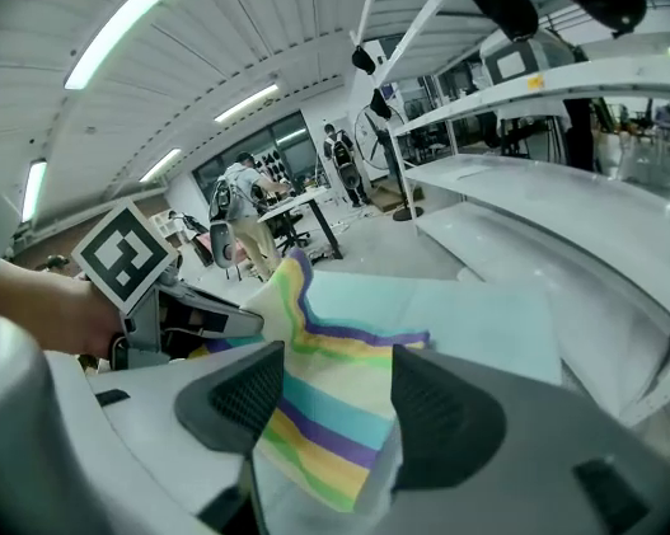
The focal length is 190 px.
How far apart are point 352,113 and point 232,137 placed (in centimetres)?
301.8

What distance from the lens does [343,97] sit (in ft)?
11.266

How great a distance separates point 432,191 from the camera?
2.317 m

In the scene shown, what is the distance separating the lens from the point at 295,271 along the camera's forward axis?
11.00 inches

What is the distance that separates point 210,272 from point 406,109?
19.759 feet

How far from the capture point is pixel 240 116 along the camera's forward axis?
339.5 centimetres

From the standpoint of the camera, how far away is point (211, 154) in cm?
396.5

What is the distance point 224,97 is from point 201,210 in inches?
127.80

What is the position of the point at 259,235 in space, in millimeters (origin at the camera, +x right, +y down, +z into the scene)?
(-804, -334, 1962)

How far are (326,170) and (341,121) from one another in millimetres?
1196

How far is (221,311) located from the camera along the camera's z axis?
16.7 cm

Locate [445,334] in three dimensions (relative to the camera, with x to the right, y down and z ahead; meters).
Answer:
(0.171, 0.107, 0.269)

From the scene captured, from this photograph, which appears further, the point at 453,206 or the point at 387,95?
the point at 387,95

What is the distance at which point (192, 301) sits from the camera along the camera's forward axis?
5.65 inches

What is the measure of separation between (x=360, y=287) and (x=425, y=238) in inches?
61.81

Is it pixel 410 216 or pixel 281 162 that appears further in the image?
pixel 281 162

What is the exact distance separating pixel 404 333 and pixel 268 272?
2.179m

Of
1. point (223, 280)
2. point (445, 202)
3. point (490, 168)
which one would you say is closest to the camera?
point (490, 168)

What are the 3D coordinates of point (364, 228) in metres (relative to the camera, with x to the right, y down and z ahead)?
(0.403, -0.540, 2.580)

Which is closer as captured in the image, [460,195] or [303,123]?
[460,195]

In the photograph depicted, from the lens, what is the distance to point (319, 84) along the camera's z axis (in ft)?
10.651

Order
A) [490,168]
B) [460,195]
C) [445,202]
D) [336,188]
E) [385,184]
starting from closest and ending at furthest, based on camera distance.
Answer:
1. [490,168]
2. [460,195]
3. [445,202]
4. [385,184]
5. [336,188]

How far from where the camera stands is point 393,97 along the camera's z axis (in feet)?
11.464
